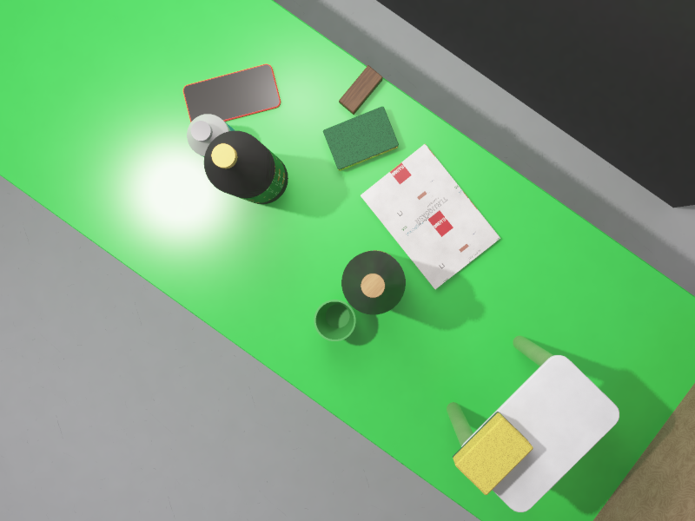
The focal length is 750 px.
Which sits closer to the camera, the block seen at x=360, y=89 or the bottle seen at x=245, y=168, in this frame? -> bottle
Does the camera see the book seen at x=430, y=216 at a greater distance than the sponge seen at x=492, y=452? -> yes
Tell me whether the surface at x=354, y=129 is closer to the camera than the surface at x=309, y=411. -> yes
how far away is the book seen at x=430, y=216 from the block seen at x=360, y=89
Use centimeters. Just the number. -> 24
